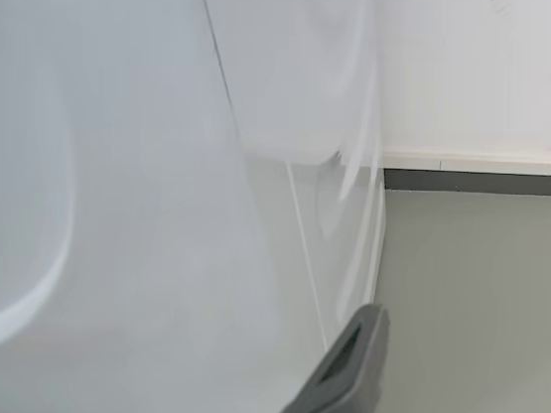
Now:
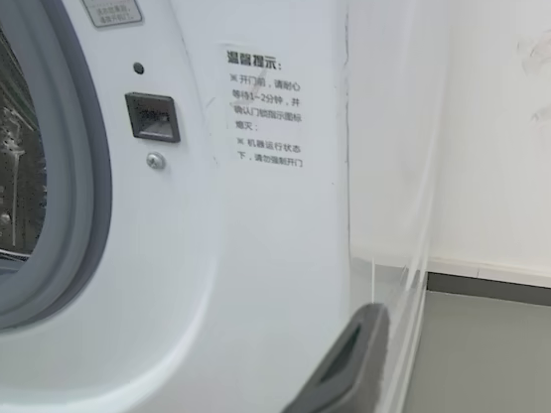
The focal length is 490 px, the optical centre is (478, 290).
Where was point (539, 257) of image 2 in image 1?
[503, 141]
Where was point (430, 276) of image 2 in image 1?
[386, 173]
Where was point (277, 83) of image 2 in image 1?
out of view
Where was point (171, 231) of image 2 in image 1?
[12, 97]
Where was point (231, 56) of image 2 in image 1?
out of view
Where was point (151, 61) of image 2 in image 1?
out of view
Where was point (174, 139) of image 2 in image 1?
out of view
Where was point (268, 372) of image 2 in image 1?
[176, 266]
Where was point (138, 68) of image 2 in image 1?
out of view
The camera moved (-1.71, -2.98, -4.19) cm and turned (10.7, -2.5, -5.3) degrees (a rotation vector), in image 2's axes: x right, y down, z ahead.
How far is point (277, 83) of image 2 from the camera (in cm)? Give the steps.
In image 1: out of view, so can't triangulate
Depth ≈ 20.7 cm
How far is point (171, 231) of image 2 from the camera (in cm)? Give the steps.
In image 1: (12, 97)
Lens distortion: too large to triangulate
Depth ≈ 27.0 cm
